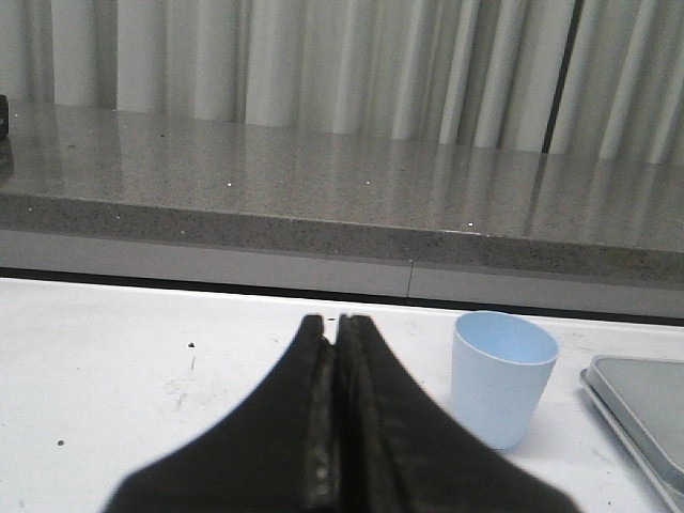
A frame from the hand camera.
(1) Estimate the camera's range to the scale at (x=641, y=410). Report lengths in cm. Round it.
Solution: 40 centimeters
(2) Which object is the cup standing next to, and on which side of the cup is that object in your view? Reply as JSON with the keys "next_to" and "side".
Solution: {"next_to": "flat grey object", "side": "right"}
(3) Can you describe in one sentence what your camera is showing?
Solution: The dark gripper reaches over a white surface with a cup and a flat grey object on it, and a speckled stone-like ledge and pale vertical folds or panels are behind.
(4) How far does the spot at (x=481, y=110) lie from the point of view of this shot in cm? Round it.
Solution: 111 centimeters
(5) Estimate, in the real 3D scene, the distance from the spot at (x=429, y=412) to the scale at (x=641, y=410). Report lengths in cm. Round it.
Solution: 40 centimeters
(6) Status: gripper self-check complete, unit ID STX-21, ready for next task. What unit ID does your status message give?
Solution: STX-21
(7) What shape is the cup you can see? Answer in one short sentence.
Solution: It is round and tapered, wider at the top than at the bottom.
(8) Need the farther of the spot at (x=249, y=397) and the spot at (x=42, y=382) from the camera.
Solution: the spot at (x=42, y=382)
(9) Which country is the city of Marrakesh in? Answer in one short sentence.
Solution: Marrakesh is in Morocco.
